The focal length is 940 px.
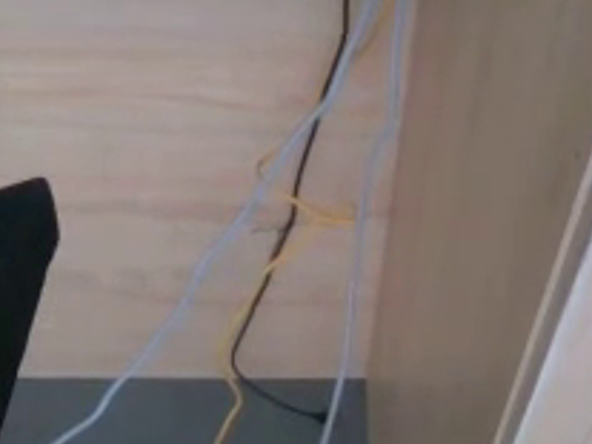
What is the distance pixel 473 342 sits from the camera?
586 millimetres

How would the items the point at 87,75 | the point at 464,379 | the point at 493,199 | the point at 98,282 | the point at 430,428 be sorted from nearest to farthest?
the point at 493,199 < the point at 464,379 < the point at 430,428 < the point at 87,75 < the point at 98,282

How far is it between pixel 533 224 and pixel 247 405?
2.601ft

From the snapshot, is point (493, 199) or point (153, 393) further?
point (153, 393)

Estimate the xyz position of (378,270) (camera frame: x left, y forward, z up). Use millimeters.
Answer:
(-95, 1063, -58)

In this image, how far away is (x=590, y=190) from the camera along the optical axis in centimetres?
38.6

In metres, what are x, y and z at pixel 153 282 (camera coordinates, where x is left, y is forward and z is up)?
(0.167, 1.116, -0.074)

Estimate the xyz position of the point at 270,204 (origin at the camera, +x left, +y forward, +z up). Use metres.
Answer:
(0.027, 1.019, 0.015)

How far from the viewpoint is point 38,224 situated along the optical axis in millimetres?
129

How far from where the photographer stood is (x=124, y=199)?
3.365ft

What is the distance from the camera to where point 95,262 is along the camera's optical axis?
1098 millimetres

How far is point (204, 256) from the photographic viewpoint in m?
1.077

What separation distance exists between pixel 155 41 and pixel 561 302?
21.90 inches

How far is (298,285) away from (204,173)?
198mm

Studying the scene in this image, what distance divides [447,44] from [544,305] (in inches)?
11.54

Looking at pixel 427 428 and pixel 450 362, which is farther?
pixel 427 428

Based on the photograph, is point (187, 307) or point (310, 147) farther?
point (187, 307)

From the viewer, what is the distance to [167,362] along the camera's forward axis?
1222 mm

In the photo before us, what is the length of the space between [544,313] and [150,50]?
1.805ft

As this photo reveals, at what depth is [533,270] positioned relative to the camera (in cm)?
45.8

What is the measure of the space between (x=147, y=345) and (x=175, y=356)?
0.040m

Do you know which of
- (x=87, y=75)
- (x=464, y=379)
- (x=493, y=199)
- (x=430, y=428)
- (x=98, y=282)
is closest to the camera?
(x=493, y=199)

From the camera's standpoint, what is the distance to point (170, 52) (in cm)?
89.1
